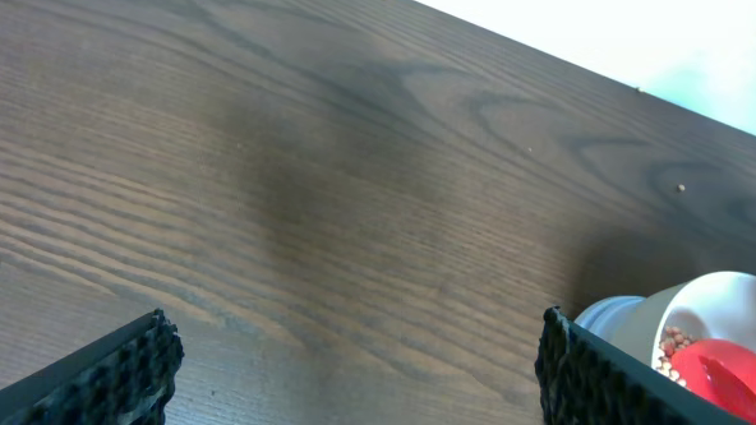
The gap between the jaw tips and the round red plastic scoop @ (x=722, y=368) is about 30.7 cm.
